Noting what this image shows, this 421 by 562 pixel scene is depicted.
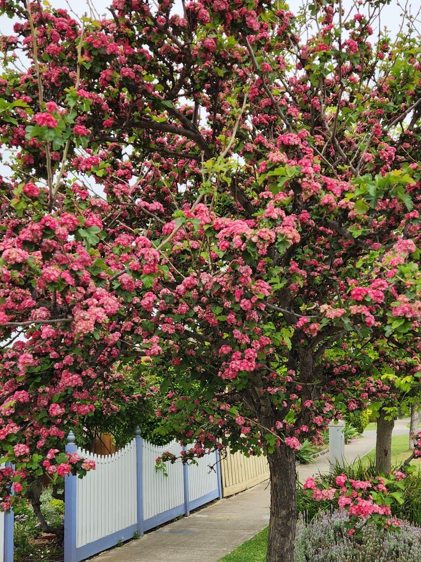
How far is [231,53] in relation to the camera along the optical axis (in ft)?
10.1

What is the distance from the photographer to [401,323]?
2134mm

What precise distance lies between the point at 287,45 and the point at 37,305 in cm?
238

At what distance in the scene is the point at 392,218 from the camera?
2620 millimetres

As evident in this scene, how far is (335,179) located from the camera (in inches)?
107

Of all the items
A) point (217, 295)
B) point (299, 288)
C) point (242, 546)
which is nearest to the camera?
point (217, 295)

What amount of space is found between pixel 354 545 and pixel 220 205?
175 inches

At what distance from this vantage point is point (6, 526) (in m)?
6.62

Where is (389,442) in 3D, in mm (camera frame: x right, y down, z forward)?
(2736, 2459, 8814)

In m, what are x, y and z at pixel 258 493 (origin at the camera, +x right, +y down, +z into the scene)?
(1.12, 4.92, 13.34)

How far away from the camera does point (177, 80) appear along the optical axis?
127 inches

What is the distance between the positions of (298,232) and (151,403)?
7.03 m

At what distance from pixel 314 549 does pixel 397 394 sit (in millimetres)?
3291

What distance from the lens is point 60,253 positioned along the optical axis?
2.15 meters

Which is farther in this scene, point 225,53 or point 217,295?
point 225,53

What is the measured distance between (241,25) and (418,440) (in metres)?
2.09

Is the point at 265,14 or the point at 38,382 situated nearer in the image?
the point at 38,382

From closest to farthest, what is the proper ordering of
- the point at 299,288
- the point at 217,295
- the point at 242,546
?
the point at 217,295, the point at 299,288, the point at 242,546

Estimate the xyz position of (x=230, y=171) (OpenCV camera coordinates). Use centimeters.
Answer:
(10, -55, 312)

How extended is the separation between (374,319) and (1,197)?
1892 millimetres

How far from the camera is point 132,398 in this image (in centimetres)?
356

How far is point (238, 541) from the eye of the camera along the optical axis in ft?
28.6

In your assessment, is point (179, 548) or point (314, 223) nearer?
point (314, 223)
